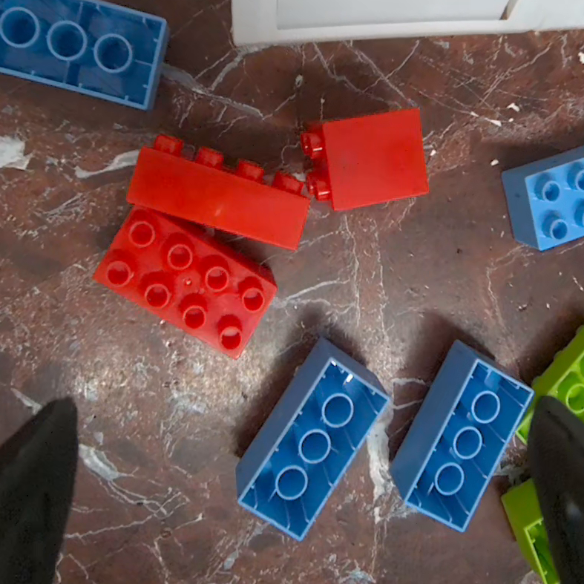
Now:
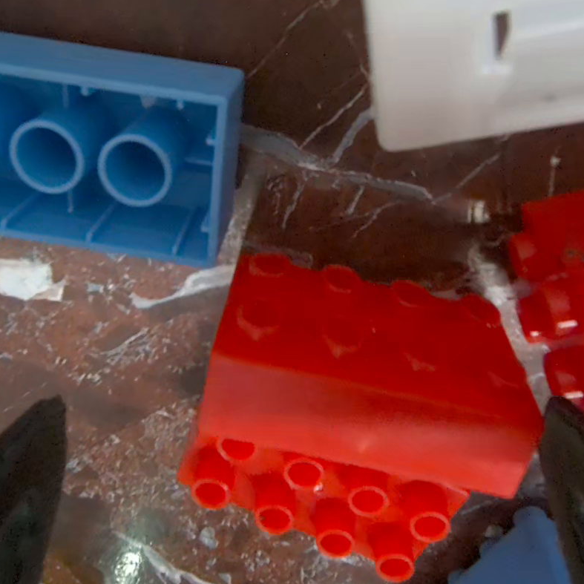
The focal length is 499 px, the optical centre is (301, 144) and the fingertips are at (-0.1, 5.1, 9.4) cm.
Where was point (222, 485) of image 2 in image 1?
[127, 267]
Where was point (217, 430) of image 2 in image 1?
[135, 201]
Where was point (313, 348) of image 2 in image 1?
[195, 157]
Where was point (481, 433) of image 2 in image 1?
[282, 200]
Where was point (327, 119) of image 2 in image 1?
[210, 65]
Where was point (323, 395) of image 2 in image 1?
[200, 179]
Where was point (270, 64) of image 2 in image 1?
[183, 32]
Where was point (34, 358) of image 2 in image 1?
out of view
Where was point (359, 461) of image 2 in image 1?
[216, 223]
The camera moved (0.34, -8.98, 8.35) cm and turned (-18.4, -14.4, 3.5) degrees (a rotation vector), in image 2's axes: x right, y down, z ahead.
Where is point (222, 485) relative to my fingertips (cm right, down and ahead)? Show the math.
In image 1: (127, 267)
Lens distortion: small
Without the rotation = (127, 267) rotated by (18.4, 14.4, -3.5) degrees = (265, 107)
Disparity in y = 107 - 485 = -378 px
Pixels from centre = 107 - 144 = -37 px
Depth = (focal length · move down - pixels from centre · move ahead) / disparity = (499 · (-8.98) - (-37) · 8.35) / (-378) = (-4481.02 - (-308.95)) / (-378) = -4172.07 / (-378) = 11.0 cm
Right of the camera ≈ -1.7 cm
Down from the camera ≈ 7.0 cm
Offset = (right, down, depth) - fingertips = (-1.7, 7.0, 11.0) - (-0.1, 5.1, 9.4) = (-1.6, 1.9, 1.6) cm
Would closing now pinch that exact spot? no
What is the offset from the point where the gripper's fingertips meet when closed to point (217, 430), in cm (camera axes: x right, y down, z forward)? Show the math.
In image 1: (135, 201)
Lens distortion: small
Without the rotation = (135, 201) rotated by (18.4, 14.4, -3.5) degrees = (265, 45)
Disparity in y = 45 - 430 = -385 px
Pixels from centre = 45 - 144 = -99 px
Depth = (focal length · move down - pixels from centre · move ahead) / disparity = (499 · (-8.98) - (-99) · 8.35) / (-385) = (-4481.02 - (-826.65)) / (-385) = -3654.37 / (-385) = 9.5 cm
Right of the camera ≈ -1.6 cm
Down from the camera ≈ 5.1 cm
Offset = (right, down, depth) - fingertips = (-1.6, 5.1, 9.5) - (-0.1, 5.1, 9.4) = (-1.5, 0.0, 0.1) cm
Would closing now pinch that exact spot? yes
